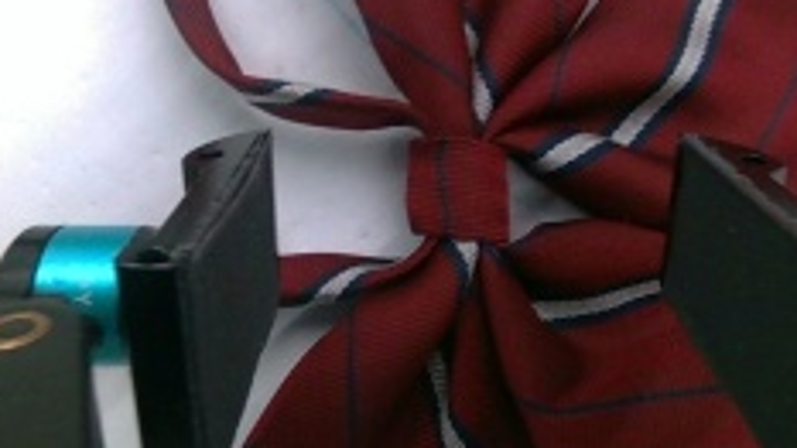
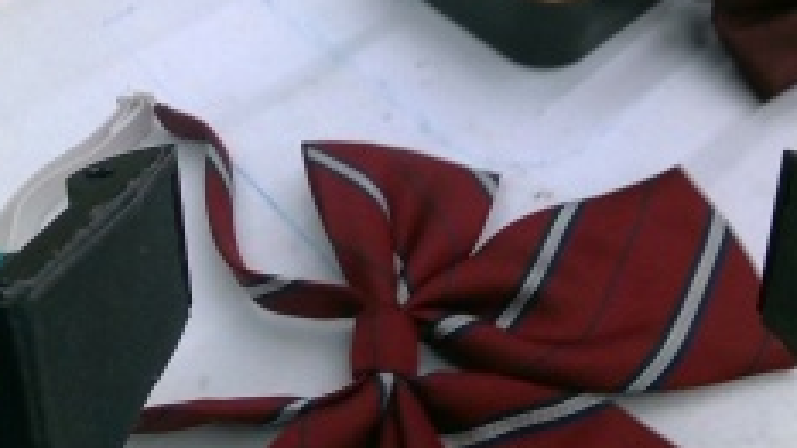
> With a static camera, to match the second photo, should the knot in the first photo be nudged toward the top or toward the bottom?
toward the bottom
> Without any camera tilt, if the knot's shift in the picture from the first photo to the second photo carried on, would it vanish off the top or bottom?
bottom
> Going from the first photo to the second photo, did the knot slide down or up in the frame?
down
